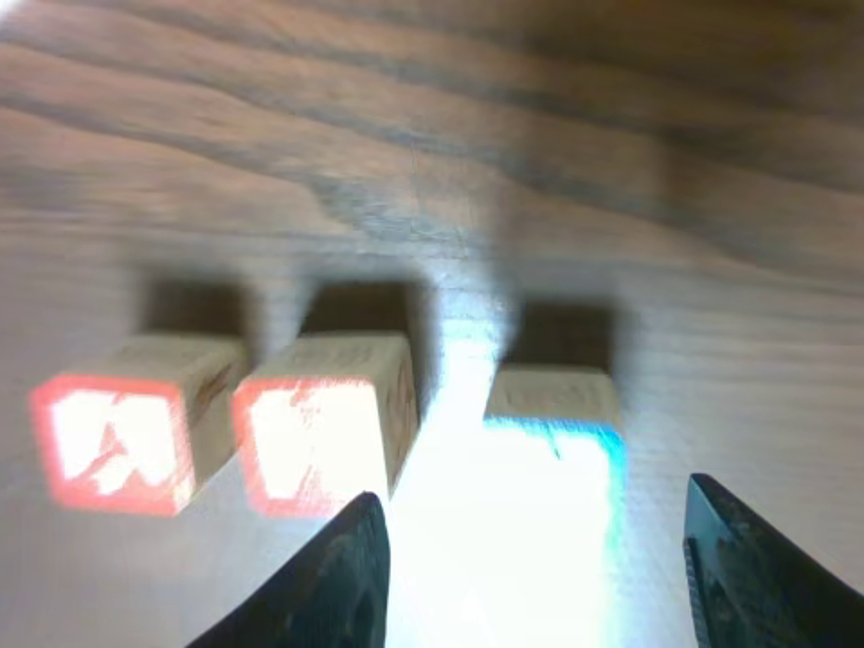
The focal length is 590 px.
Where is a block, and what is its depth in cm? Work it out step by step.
Location: (323, 404)
Opposite edges: (238, 434), (415, 415)
Apparent span = sqrt((415 - 238)^2 + (434 - 415)^2) = 178 px
Physical span: about 3.9 cm
Depth = focal length * physical span / apparent span = 590 * 3.9 / 178 = 12.9 cm
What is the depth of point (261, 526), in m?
0.166
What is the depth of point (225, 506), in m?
0.165
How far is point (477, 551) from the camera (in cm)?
16.4
